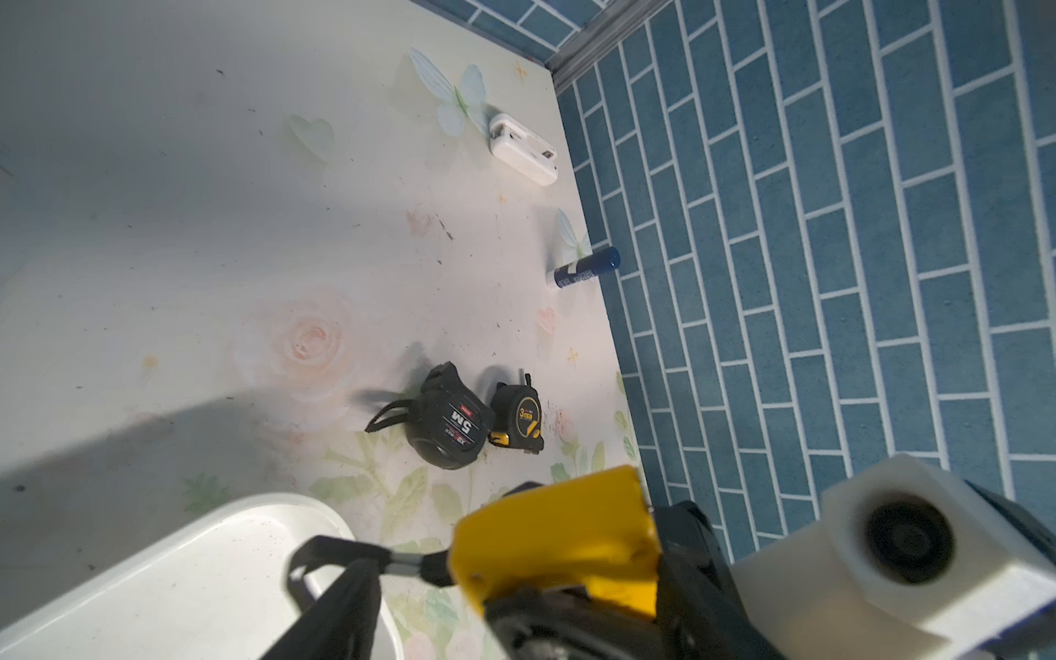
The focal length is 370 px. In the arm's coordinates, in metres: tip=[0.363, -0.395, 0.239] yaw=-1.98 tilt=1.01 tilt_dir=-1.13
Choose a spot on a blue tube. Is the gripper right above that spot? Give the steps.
Blue tube: pixel (566, 276)
Spot straight below the gripper: (272, 490)
Error right in the picture: about 0.288 m
Error up in the picture: about 0.222 m
Picture right, in the arm's axes = (cos(yaw), sin(yaw)) = (cos(-1.98), sin(-1.98)) = (-0.398, -0.917)
Picture up, in the arm's axes = (-sin(yaw), cos(yaw)) = (0.917, -0.398)
Move = error right * picture right + error up * picture up = 0.288 * (-0.398, -0.917) + 0.222 * (0.917, -0.398) = (0.089, -0.352) m
Target = tip + move = (0.363, -0.395) + (0.089, -0.352) = (0.452, -0.747) m
Length of the move = sqrt(0.089^2 + (-0.352)^2) = 0.363 m
Lined up (within 0.02 m)? 0.363 >= 0.02, so no
